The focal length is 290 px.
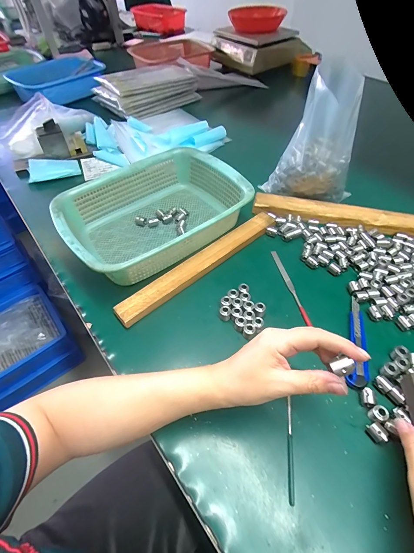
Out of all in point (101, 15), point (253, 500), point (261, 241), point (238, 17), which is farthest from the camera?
point (101, 15)

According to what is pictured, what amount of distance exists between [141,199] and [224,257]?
213 millimetres

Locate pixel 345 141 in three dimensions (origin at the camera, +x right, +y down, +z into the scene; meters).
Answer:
(0.232, -0.226, 0.479)

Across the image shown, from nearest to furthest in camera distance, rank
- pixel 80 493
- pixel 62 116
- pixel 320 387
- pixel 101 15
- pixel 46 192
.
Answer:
pixel 320 387, pixel 80 493, pixel 46 192, pixel 62 116, pixel 101 15

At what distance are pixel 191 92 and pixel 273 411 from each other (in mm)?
910

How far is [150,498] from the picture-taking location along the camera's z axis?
0.33 meters

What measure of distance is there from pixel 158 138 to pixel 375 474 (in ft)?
2.43

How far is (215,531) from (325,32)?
221.8 cm

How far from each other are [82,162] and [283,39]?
799 millimetres

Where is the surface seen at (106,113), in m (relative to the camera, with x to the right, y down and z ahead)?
(-0.313, -0.505, 0.887)

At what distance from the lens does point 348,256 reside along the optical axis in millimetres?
456

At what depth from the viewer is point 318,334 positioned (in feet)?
0.78

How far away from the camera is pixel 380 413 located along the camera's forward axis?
1.003 ft

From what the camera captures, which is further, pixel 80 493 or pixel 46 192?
pixel 46 192

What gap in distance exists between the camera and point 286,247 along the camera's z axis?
0.49 m

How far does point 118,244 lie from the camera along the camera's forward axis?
0.48 m

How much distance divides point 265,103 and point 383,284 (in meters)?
0.98

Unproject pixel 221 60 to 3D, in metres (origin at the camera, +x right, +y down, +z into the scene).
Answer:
(0.052, -0.787, 1.040)

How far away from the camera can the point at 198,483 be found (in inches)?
11.07

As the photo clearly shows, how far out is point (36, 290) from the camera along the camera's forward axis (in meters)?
1.10

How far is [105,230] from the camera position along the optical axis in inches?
20.13

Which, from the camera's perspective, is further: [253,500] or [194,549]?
[194,549]

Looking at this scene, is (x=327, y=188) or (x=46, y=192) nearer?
(x=327, y=188)
